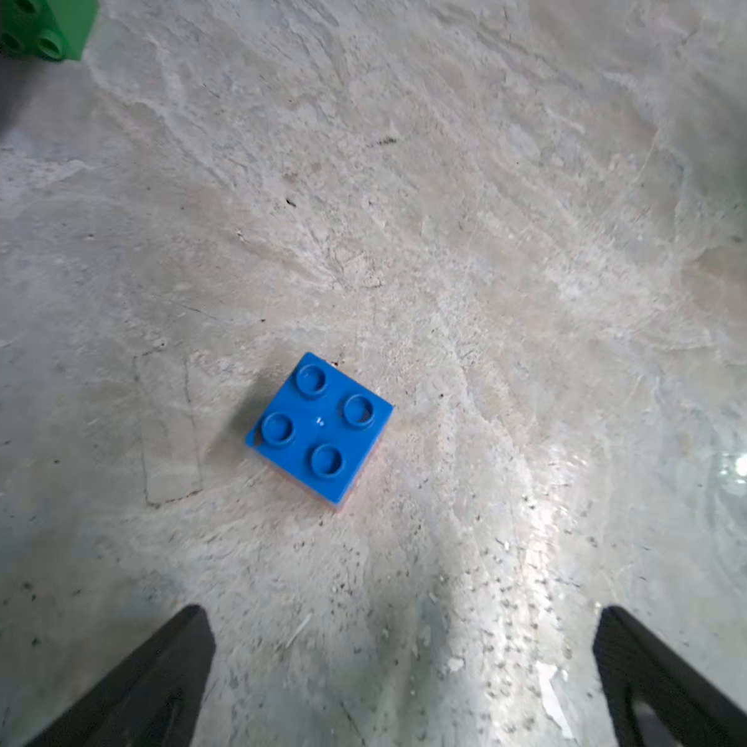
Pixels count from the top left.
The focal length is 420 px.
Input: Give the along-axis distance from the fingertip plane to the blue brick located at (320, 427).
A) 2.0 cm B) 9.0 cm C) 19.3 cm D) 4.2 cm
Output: D
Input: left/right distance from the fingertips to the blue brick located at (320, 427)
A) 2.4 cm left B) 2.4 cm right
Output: A
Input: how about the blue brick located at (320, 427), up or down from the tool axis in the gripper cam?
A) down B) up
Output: B
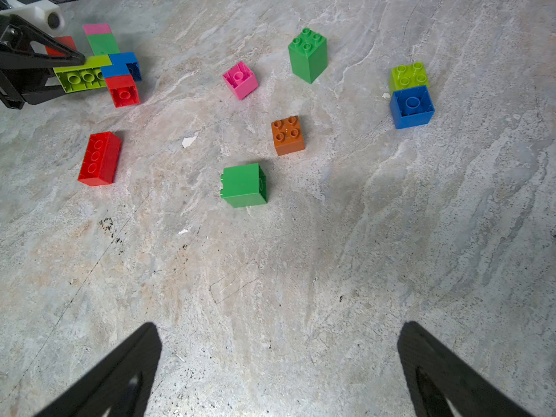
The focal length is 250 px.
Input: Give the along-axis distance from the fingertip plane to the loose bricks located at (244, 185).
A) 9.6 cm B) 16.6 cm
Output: B
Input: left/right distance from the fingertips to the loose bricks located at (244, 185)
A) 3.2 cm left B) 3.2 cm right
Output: A
